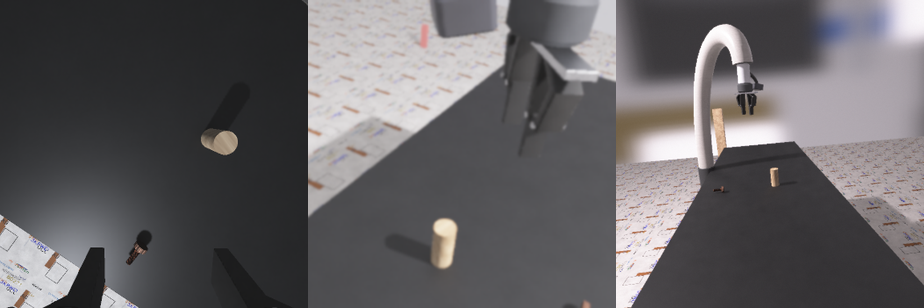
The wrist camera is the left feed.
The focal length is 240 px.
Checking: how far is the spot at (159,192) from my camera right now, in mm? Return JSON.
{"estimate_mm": 392}

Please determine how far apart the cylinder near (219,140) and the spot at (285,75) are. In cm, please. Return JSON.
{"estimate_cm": 15.9}

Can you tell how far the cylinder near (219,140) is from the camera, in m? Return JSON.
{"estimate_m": 0.315}

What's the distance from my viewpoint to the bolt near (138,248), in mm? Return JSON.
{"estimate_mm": 380}

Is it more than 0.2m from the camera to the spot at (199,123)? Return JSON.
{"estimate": true}

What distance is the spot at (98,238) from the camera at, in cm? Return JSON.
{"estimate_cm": 39.8}

